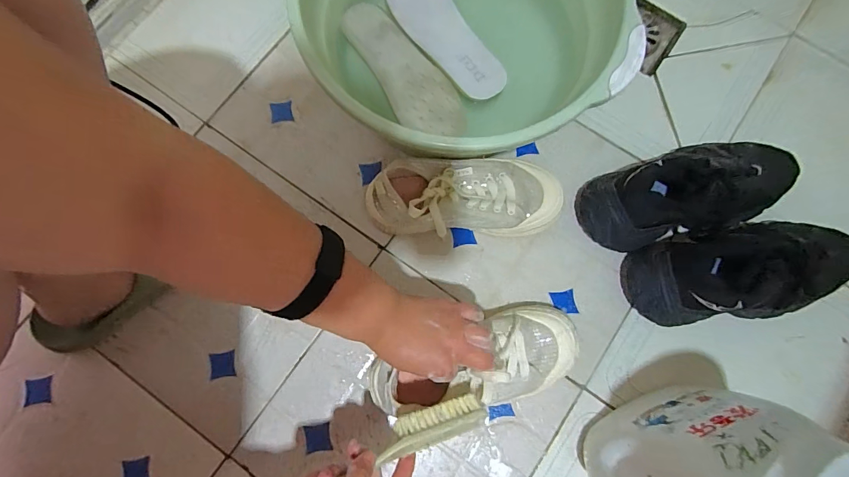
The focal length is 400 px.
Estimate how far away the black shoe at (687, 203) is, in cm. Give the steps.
Edges: (577, 221), (797, 162)
Actual size across the line of sight ~ 27.6 cm
Size in pixels = sqrt((797 - 577)**2 + (221 - 162)**2) = 228 px
Depth = focal length * actual size / size in pixels = 400 * 27.6 / 228 = 48.4 cm
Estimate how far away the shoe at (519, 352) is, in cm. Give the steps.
Edges: (369, 394), (575, 333)
Actual size across the line of sight ~ 23.8 cm
Size in pixels = sqrt((575 - 369)**2 + (394 - 333)**2) = 215 px
Depth = focal length * actual size / size in pixels = 400 * 23.8 / 215 = 44.3 cm
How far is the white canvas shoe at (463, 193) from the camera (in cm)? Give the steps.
Edges: (364, 197), (563, 199)
Actual size across the line of sight ~ 24.8 cm
Size in pixels = sqrt((563 - 364)**2 + (199 - 197)**2) = 199 px
Depth = focal length * actual size / size in pixels = 400 * 24.8 / 199 = 49.8 cm
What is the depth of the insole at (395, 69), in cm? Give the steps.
Edges: (363, 2), (446, 135)
Actual size across the line of sight ~ 19.5 cm
Size in pixels = sqrt((446 - 363)**2 + (135 - 2)**2) = 157 px
Depth = focal length * actual size / size in pixels = 400 * 19.5 / 157 = 49.7 cm
